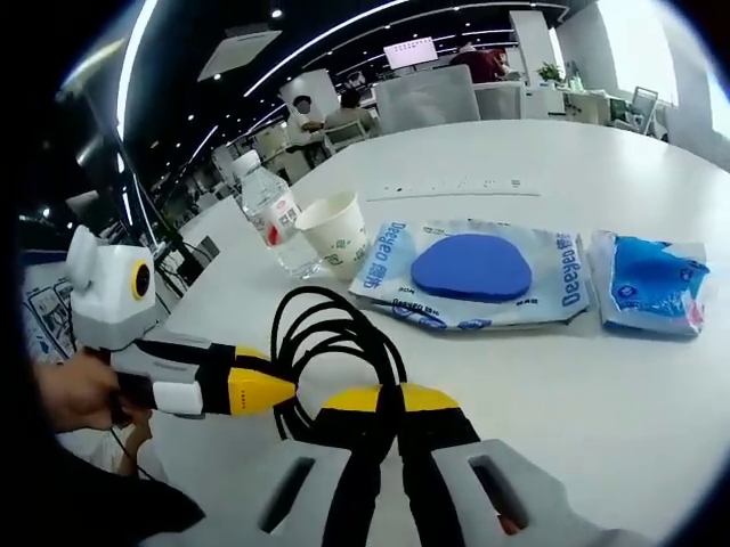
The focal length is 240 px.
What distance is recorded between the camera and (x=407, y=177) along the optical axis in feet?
1.535

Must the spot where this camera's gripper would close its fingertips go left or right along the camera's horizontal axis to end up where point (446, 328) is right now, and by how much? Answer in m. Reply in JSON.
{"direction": "right", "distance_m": 0.040}

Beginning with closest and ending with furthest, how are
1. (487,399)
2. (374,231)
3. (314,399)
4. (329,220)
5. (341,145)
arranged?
(487,399)
(314,399)
(329,220)
(374,231)
(341,145)

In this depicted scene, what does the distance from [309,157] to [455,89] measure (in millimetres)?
3076

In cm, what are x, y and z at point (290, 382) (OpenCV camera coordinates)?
(-6.6, 7.4, 14.8)

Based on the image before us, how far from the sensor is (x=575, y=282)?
146 mm

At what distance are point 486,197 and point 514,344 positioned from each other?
0.783 ft

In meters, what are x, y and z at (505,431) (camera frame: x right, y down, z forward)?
(0.081, 0.104, 0.122)

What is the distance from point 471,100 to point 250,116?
5468mm

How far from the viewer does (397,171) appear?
51.2 centimetres

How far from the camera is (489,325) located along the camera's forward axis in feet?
0.578

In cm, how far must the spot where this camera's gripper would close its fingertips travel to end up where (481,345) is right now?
8.2

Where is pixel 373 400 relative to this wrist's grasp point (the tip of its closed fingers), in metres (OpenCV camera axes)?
(-0.016, -0.003, -0.035)

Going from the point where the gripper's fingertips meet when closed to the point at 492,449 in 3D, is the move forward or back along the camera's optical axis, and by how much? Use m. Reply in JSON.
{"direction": "back", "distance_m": 0.074}

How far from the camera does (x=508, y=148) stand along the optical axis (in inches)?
17.65

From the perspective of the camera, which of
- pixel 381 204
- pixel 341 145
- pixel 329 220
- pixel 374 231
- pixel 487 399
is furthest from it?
pixel 341 145

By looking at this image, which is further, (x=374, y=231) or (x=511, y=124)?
(x=511, y=124)

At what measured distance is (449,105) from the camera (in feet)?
2.725

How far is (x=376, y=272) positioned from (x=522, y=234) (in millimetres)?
161

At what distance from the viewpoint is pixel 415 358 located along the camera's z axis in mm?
189

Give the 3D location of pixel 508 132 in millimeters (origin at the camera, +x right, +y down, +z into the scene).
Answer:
(361, -423, 544)

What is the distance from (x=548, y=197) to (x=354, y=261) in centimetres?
28.8

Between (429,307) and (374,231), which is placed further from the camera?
(374,231)

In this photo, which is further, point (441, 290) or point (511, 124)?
point (511, 124)

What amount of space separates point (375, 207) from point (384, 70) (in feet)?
11.571

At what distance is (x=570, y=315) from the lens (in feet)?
0.451

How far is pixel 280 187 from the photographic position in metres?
0.252
